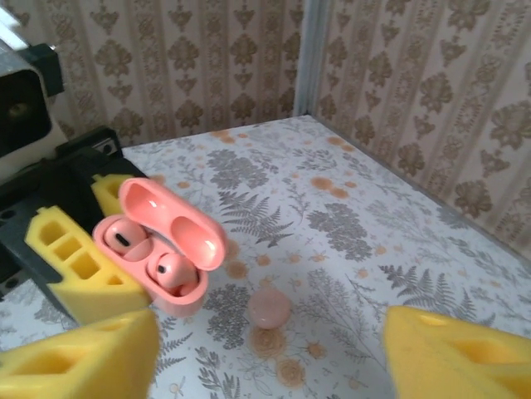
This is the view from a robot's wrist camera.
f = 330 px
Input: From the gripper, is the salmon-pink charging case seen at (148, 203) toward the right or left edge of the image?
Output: left
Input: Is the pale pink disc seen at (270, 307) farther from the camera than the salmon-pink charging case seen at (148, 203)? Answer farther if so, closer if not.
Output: farther
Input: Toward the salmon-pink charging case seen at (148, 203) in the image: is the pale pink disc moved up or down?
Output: up
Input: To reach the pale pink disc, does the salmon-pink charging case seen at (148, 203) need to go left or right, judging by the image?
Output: right
